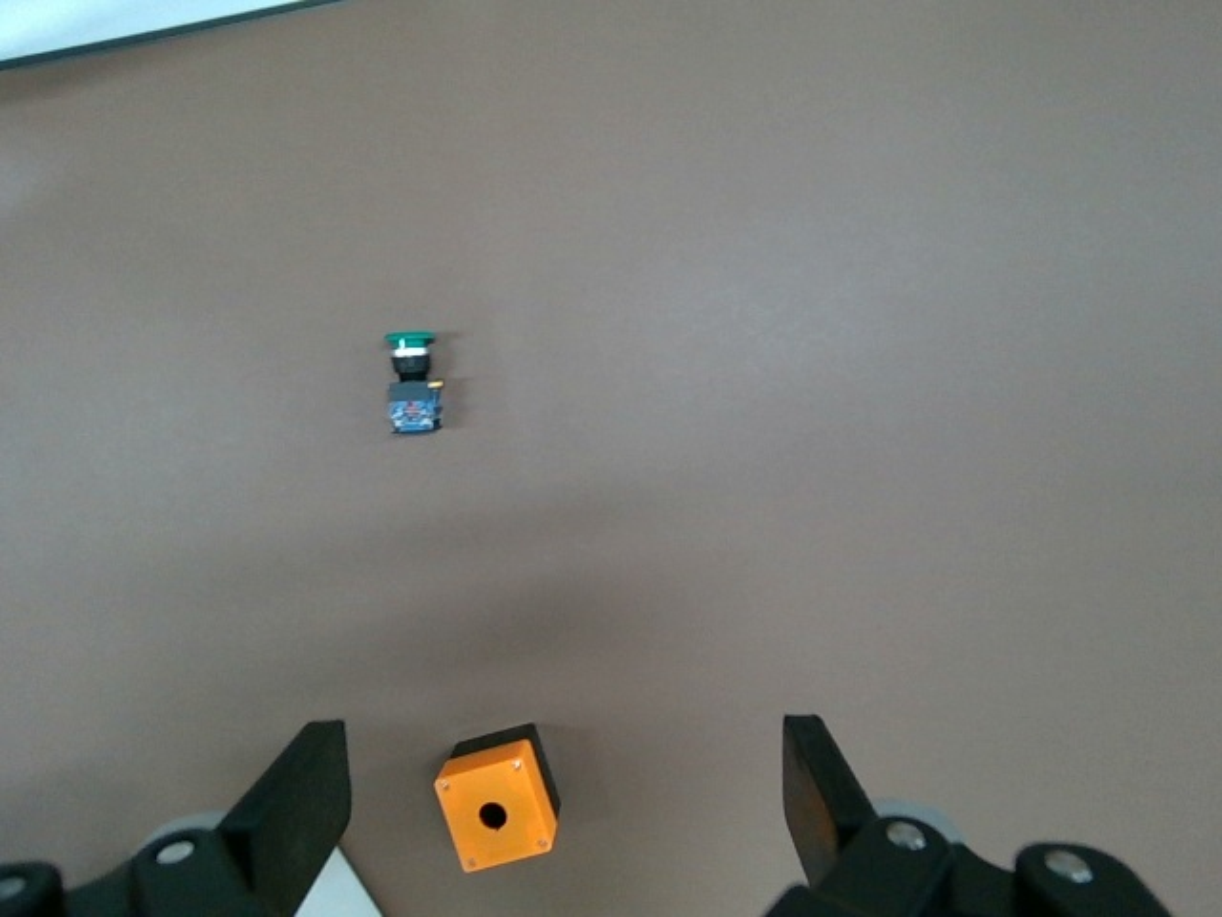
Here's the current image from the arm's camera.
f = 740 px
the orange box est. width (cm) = 9.0
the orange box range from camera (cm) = 56.2
